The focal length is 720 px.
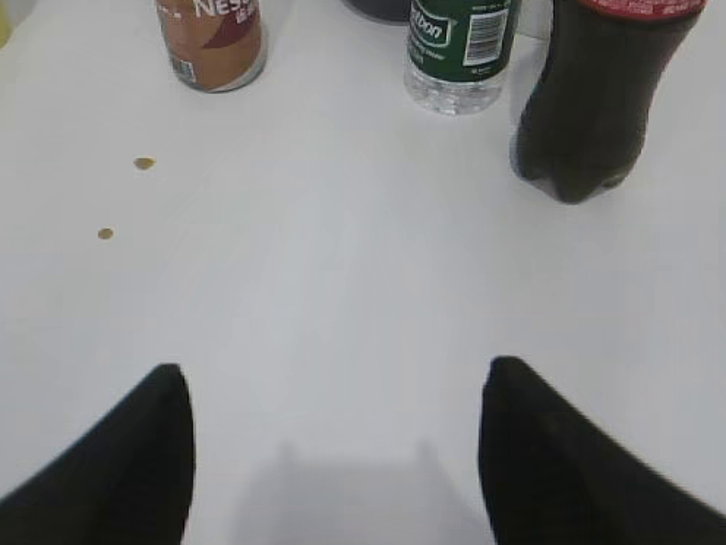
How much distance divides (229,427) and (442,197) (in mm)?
157

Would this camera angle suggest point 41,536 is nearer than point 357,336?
Yes

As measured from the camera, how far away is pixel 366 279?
333mm

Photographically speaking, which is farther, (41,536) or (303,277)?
(303,277)

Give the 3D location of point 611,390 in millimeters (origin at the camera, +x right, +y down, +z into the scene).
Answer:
(101, 48, 298)

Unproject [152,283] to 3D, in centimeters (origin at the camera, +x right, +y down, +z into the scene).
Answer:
(-9.7, 0.5, 33.1)

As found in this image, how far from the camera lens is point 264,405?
294 millimetres

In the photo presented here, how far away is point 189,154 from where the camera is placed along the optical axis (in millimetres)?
382

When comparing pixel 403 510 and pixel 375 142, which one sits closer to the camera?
pixel 403 510

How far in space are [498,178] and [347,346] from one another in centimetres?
12.6

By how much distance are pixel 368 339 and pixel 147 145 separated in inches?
6.73

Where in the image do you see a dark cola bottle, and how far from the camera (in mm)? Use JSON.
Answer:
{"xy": [609, 66], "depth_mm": 292}

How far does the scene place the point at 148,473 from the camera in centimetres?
9.6

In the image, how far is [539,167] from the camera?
35.6 cm

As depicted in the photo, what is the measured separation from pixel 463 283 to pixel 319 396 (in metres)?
0.086

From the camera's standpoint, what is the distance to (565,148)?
0.335m

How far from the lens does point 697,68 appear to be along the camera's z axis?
424 mm

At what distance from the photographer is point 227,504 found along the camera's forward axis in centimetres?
27.0
